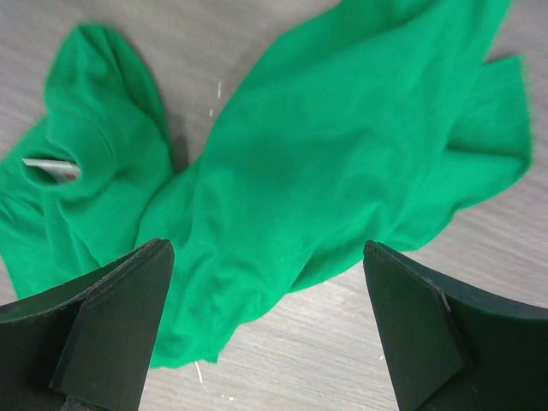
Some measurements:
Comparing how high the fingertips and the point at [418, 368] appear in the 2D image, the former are higher.
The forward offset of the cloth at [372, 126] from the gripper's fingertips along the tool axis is 4 inches.
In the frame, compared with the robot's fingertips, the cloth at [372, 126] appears higher.
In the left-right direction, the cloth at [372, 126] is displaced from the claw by 3 inches right.
